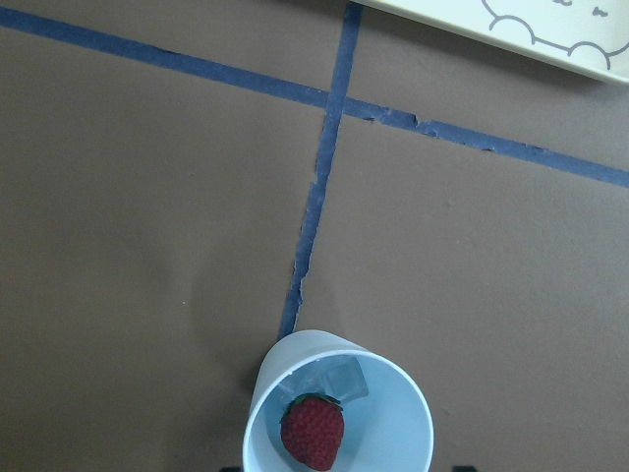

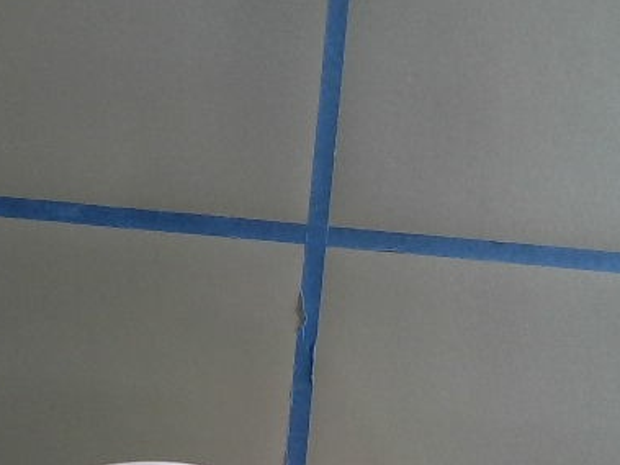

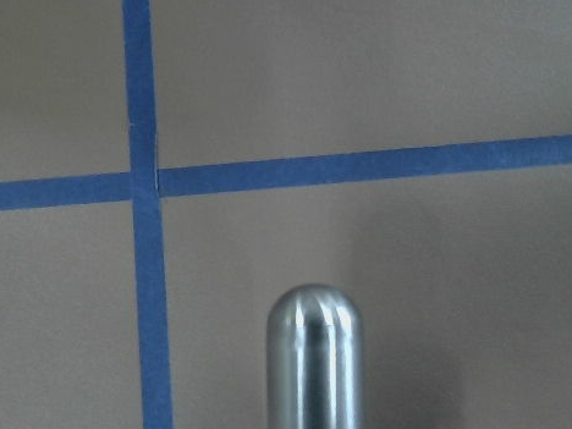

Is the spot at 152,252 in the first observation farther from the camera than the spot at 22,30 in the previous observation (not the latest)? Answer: no
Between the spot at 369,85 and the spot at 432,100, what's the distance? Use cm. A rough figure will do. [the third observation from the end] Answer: 4cm
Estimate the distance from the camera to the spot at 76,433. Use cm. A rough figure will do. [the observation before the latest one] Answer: 35cm
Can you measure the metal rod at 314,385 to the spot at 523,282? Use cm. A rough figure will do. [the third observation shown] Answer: 8cm
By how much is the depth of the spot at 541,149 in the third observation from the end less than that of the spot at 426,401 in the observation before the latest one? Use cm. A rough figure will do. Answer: 9cm
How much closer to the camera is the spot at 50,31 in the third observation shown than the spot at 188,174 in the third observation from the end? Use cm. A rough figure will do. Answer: 5cm
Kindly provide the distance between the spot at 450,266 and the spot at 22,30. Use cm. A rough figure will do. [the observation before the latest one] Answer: 24cm
